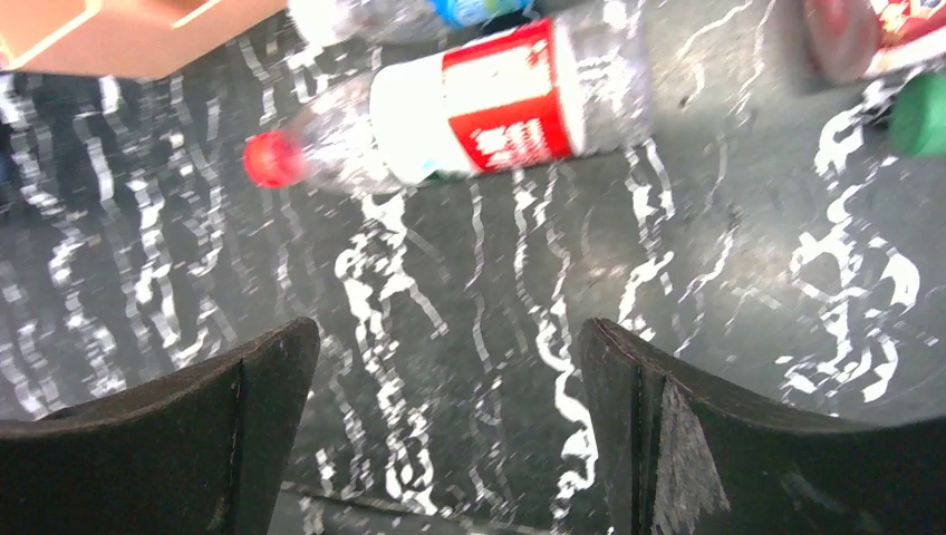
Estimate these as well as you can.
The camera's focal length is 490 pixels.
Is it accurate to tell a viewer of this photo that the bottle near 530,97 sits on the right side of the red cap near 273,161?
yes
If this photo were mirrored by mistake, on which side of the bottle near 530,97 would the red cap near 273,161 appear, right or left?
right
